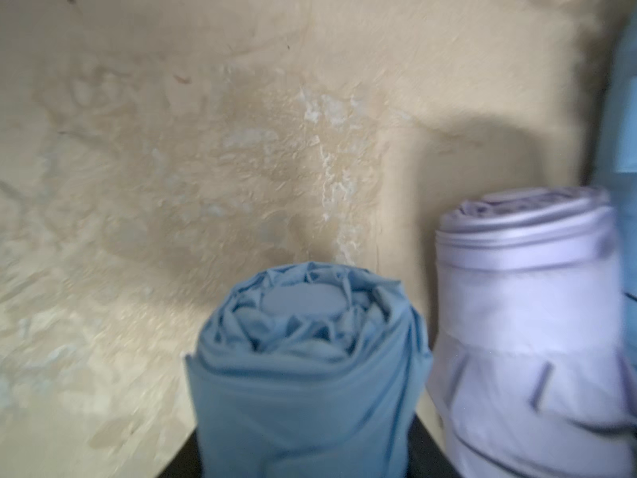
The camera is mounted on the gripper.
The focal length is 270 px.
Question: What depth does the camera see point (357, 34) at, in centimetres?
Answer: I'd say 10.4 cm.

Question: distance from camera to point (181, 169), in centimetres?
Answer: I'd say 10.7 cm.

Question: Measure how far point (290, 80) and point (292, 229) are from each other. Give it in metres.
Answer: I get 0.056 m.

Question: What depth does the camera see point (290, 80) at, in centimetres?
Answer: Its depth is about 10.5 cm.

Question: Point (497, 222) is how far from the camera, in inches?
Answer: It's 3.4 in away.

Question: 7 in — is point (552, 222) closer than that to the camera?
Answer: yep

